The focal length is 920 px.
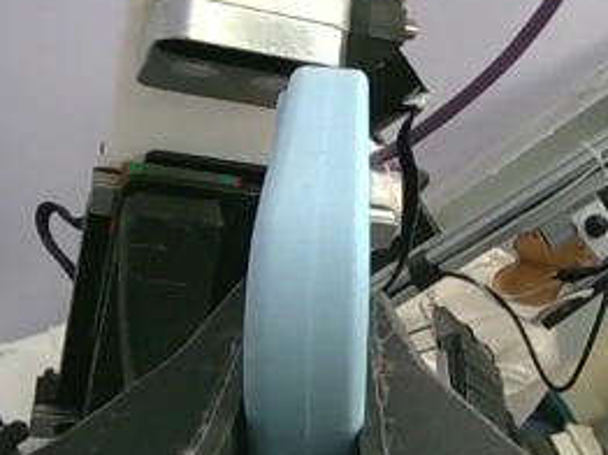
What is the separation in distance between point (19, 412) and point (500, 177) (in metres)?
0.57

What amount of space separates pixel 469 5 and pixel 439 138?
0.445ft

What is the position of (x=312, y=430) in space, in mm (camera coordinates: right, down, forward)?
(1, 20, 90)

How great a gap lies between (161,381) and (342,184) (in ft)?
0.10

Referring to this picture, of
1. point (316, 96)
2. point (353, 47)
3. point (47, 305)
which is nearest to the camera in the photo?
point (316, 96)

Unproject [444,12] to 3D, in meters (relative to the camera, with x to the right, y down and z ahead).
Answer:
(0.134, -0.205, 0.860)

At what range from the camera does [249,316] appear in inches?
3.69

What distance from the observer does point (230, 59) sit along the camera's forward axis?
198mm

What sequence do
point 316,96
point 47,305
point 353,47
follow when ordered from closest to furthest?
point 316,96
point 353,47
point 47,305

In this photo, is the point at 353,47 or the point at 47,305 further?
the point at 47,305

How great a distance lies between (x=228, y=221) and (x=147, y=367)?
4.0cm

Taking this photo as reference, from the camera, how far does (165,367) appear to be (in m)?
0.11

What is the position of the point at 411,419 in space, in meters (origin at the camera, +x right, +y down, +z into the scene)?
(0.011, 0.019, 0.090)

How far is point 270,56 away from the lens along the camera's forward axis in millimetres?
194

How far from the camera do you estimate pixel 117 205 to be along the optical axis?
0.22 meters

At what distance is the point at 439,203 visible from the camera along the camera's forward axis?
95.6 cm

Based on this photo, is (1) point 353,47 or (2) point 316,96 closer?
(2) point 316,96

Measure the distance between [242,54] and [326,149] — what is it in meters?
0.09

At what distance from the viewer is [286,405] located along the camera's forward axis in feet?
0.30

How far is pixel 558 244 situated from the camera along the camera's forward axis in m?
0.88

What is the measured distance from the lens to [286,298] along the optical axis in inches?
3.63

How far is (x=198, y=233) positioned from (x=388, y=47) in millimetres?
63
